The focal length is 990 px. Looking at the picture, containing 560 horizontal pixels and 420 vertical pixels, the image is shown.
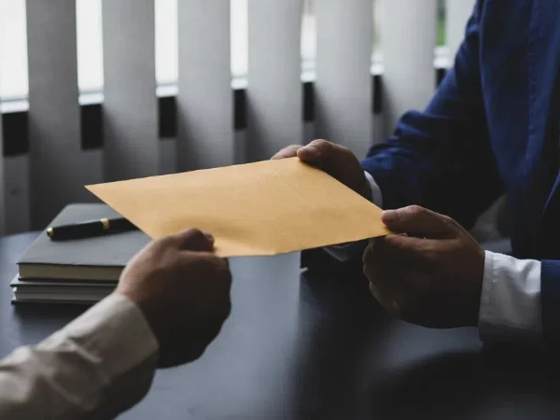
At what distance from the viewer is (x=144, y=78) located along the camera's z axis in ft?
6.19

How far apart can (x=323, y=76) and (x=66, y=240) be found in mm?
1100

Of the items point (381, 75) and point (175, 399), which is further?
point (381, 75)

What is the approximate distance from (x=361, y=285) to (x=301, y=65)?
101cm

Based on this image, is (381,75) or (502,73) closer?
(502,73)

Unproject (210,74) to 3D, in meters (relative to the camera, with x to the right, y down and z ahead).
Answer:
(-0.14, -0.27, 1.98)

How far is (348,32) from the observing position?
2.19 metres

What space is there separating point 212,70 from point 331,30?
346mm

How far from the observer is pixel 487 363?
104 cm

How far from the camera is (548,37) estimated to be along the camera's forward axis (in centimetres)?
144

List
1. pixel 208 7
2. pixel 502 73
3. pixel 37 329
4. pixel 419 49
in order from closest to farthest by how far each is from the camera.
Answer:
pixel 37 329 → pixel 502 73 → pixel 208 7 → pixel 419 49

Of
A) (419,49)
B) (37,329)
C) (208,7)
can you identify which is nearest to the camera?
(37,329)

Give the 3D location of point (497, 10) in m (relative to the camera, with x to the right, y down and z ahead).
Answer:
(0.33, -0.31, 1.54)

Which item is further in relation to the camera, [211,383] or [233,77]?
[233,77]

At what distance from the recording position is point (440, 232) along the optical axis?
1088 mm

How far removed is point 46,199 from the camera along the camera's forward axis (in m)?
1.86

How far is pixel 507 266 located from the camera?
1.10 m

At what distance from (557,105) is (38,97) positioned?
91 centimetres

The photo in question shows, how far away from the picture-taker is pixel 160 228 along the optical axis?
0.90 meters

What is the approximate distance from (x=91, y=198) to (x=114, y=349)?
1163 mm

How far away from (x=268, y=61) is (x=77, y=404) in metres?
1.42

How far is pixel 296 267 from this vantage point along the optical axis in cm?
134

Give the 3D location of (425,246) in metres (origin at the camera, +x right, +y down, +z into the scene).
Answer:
(0.15, 0.04, 1.06)
